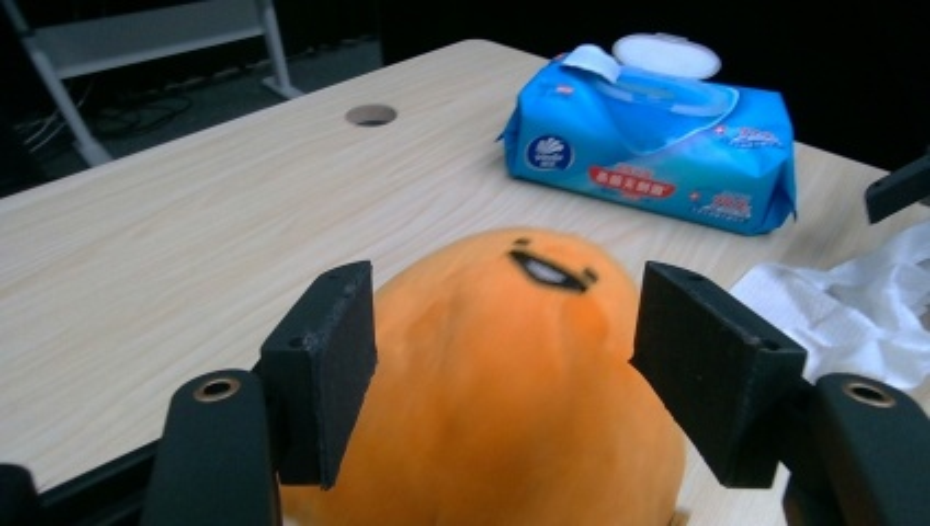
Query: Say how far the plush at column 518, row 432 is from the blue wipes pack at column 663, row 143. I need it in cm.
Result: Approx. 26.0 centimeters.
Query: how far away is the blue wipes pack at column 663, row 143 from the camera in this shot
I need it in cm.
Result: Approx. 32.1 centimeters.
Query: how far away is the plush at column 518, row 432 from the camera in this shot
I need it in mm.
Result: Approx. 129 millimeters.
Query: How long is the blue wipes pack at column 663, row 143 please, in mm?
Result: Approx. 187 millimeters.
